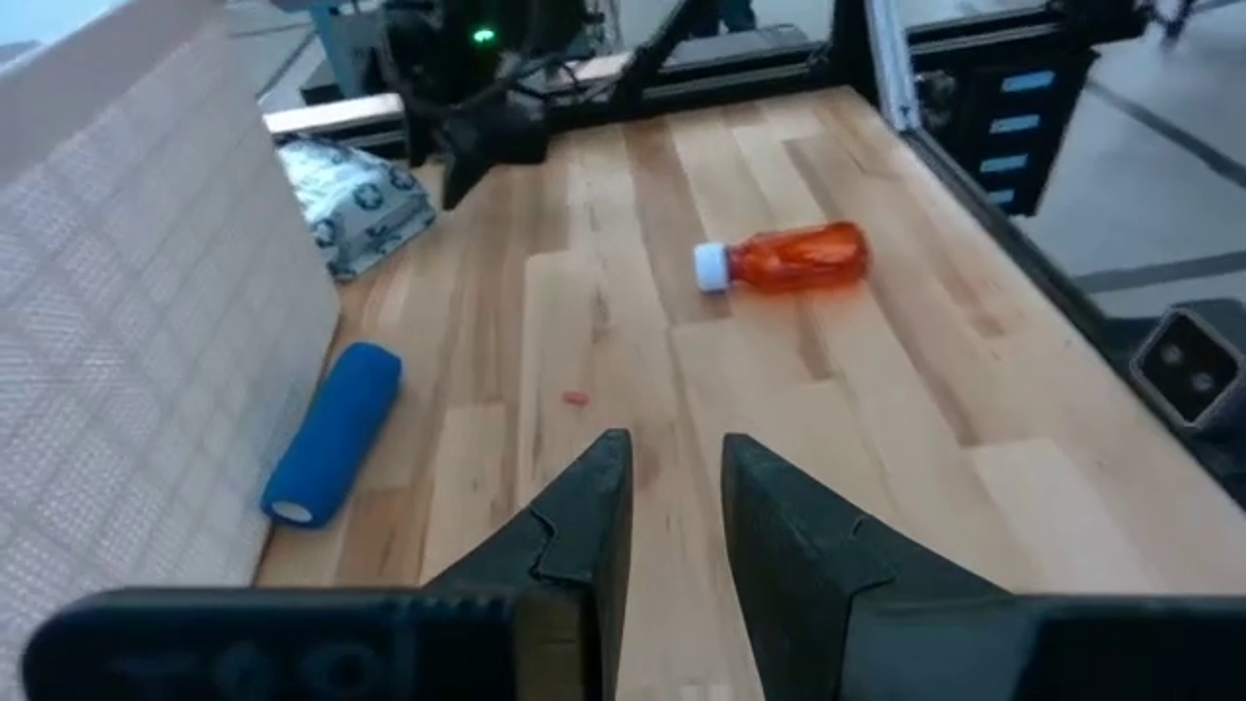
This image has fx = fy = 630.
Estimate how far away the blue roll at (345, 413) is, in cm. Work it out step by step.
Actual span ≈ 11.0 cm
Edge pixels: (290, 524), (378, 348)
Apparent span = √((378 − 290)² + (524 − 348)²) = 197 px
Distance = focal length × actual span / apparent span = 630 × 11.0 / 197 = 35.2 cm
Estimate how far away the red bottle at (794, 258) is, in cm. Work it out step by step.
Actual span ≈ 10.9 cm
Edge pixels: (695, 269), (867, 251)
Apparent span = √((867 − 695)² + (269 − 251)²) = 173 px
Distance = focal length × actual span / apparent span = 630 × 10.9 / 173 = 39.7 cm
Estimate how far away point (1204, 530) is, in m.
0.27
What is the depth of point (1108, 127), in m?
2.23
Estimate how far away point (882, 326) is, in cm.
37.8
